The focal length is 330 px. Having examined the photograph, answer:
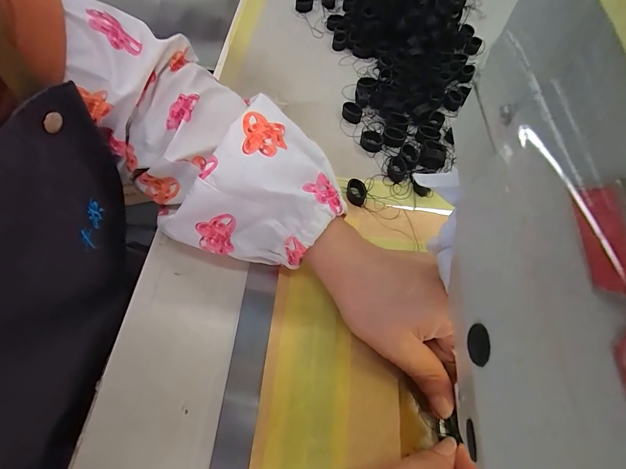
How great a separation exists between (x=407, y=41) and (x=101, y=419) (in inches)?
16.27

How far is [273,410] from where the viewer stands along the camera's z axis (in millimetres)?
199

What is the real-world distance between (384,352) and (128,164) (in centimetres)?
21.5

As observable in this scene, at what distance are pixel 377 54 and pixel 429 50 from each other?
53mm

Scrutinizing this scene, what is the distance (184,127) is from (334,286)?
14.4 centimetres

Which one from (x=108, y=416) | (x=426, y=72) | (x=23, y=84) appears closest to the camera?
(x=23, y=84)

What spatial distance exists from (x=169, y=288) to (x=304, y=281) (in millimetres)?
95

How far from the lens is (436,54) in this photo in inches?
13.76

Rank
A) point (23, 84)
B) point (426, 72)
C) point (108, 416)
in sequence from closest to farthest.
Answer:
1. point (23, 84)
2. point (108, 416)
3. point (426, 72)

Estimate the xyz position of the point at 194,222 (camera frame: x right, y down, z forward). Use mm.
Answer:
(-76, -8, 214)

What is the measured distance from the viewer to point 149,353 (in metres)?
0.214

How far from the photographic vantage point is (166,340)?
0.710ft

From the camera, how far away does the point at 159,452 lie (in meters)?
0.194

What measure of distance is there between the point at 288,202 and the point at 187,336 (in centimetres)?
11.1

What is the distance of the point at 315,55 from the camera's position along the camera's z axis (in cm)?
37.1

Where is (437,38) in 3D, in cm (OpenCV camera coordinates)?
(13.1, -20.5, 35.1)

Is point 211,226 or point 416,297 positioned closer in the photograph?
point 416,297

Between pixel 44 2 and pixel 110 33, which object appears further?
pixel 110 33

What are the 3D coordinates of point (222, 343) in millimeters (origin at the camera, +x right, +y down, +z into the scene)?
(-58, 70, 214)

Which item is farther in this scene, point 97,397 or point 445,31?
point 445,31

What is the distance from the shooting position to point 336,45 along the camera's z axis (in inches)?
14.48

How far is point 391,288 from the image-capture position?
183 mm

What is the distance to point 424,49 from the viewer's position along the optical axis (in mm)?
345
